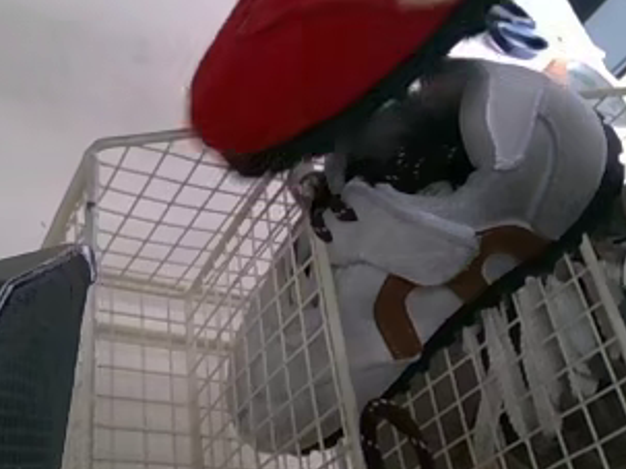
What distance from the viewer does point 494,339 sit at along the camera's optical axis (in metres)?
0.26

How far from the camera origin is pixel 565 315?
23.7 centimetres

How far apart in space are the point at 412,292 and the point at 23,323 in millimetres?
175

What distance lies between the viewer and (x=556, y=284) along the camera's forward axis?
0.784 ft

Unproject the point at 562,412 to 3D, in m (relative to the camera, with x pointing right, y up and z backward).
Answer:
(0.072, -0.051, -0.231)

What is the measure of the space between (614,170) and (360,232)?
3.00 inches

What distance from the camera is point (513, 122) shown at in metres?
0.22

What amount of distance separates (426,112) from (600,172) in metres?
0.05

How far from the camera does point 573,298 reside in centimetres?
23.5

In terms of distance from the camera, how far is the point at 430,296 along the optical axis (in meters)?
0.24

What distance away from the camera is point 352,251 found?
0.24m

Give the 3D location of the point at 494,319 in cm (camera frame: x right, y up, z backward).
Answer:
(5.7, -2.6, -25.4)

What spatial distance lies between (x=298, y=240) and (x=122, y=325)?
0.450ft

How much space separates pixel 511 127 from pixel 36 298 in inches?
6.54

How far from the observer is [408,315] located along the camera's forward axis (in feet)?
0.81

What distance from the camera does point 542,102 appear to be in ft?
0.75

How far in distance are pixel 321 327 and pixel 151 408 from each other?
0.432 feet

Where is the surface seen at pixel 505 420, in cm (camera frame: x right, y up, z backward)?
(6.2, -6.0, -25.9)
